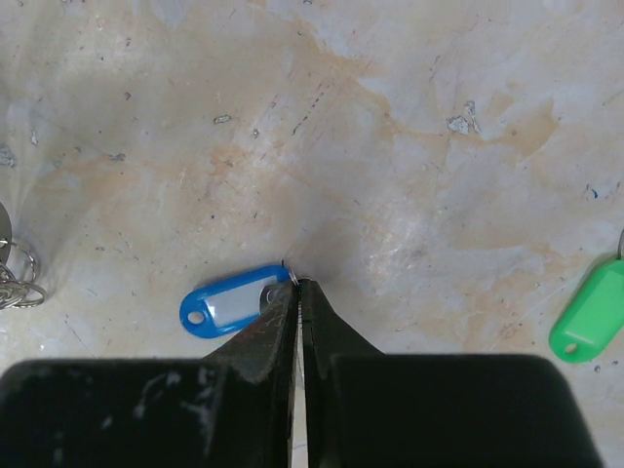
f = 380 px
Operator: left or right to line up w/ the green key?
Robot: Right
